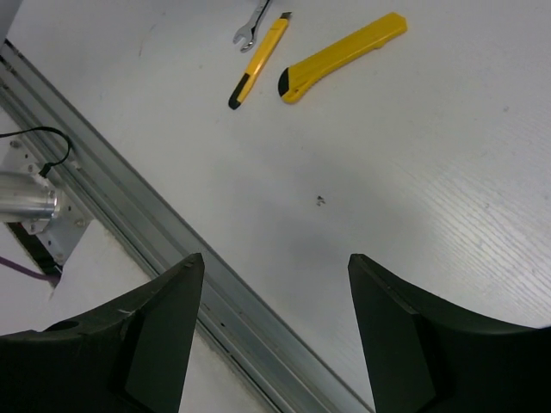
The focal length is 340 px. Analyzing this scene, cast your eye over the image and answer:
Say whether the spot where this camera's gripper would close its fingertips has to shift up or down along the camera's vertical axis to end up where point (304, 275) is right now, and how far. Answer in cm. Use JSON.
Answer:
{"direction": "down", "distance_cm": 4.0}

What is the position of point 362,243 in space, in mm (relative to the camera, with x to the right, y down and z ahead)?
(73, 31, 302)

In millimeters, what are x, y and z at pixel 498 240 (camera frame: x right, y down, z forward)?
(171, 25, 262)

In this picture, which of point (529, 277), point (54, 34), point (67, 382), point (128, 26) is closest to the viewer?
point (67, 382)

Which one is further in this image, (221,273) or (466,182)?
(221,273)

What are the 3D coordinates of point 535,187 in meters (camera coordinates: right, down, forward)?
(0.195, -0.017, 0.255)

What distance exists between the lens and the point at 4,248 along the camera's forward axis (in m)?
0.496

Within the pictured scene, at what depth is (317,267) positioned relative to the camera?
12.48 inches

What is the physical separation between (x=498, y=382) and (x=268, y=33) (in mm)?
352

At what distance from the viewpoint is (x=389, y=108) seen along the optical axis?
29.7cm

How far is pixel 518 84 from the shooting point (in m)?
0.261

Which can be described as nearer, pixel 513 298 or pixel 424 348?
pixel 424 348

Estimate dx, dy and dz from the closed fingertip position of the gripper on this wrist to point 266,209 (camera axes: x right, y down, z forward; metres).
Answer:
(-0.011, -0.023, 0.190)

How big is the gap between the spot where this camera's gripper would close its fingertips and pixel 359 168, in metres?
0.183

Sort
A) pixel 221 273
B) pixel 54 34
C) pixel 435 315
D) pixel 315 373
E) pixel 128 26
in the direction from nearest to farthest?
pixel 435 315
pixel 315 373
pixel 221 273
pixel 128 26
pixel 54 34

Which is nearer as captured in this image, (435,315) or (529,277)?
(435,315)

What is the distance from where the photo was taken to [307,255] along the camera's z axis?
1.054 ft

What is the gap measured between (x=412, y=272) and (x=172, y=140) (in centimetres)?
28.8

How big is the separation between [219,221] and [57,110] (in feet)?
1.008

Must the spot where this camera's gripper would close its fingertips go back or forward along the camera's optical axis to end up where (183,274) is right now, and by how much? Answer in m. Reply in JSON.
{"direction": "back", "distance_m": 0.029}

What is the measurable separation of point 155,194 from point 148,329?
329mm

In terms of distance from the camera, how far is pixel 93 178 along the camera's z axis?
435 millimetres

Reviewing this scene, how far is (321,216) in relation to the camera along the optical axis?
31.7 cm

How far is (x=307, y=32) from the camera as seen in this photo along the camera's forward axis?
0.329 m

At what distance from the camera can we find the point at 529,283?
254 millimetres

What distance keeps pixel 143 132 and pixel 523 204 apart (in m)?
0.390

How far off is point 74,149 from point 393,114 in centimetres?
40.7
